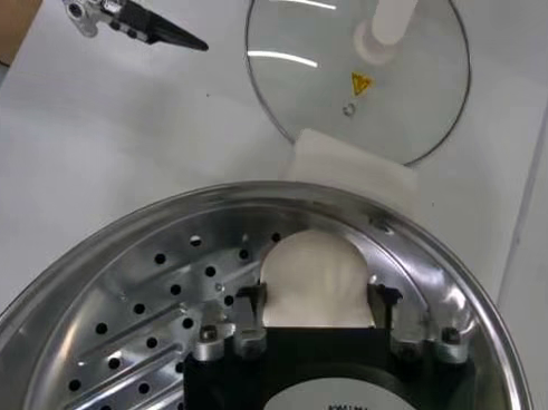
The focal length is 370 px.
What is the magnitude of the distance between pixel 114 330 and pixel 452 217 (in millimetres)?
387

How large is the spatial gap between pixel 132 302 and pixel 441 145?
1.281ft

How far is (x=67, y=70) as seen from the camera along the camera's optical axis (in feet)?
1.287

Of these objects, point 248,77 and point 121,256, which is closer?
point 121,256

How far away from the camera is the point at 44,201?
0.376 meters

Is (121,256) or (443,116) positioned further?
(443,116)

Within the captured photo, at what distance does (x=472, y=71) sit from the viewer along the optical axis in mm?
468

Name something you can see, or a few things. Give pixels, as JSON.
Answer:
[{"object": "glass lid", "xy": [356, 70]}]

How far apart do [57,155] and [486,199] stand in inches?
19.38

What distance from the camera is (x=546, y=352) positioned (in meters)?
0.371

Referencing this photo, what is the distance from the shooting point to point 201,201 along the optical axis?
0.595 ft

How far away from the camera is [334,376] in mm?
130

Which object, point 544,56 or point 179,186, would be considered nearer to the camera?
point 179,186

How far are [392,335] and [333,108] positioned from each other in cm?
32.9

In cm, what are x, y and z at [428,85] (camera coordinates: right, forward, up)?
(19.4, 45.4, 15.1)

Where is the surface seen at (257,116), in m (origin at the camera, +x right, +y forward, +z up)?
(-0.018, 0.417, 0.099)

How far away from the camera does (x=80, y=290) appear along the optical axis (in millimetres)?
226

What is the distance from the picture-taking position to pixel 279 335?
0.156 m
